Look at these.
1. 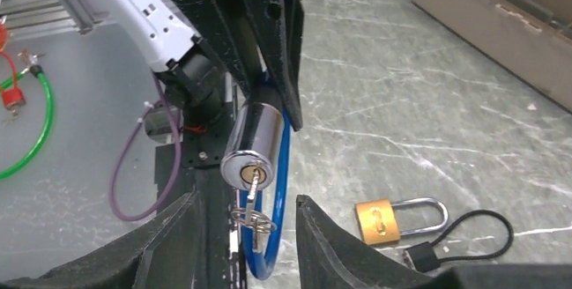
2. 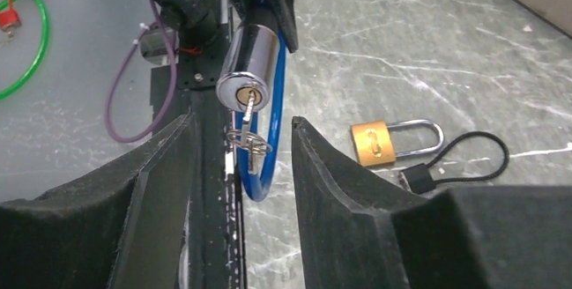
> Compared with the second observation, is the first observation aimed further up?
yes
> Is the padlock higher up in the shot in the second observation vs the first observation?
yes
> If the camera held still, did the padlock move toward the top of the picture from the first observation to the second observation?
yes
